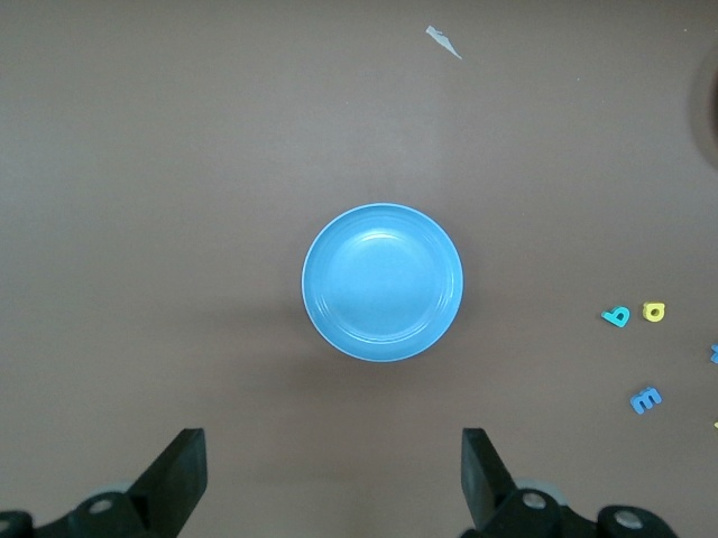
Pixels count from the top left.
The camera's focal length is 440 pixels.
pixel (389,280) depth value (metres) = 0.551
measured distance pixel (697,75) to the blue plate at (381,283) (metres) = 0.464
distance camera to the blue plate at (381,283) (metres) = 0.551
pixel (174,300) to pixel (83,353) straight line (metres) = 0.141
